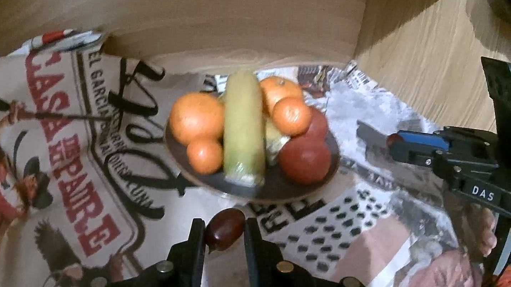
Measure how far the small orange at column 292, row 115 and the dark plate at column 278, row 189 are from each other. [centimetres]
around 6.6 cm
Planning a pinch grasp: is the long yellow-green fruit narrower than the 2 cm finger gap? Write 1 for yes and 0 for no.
0
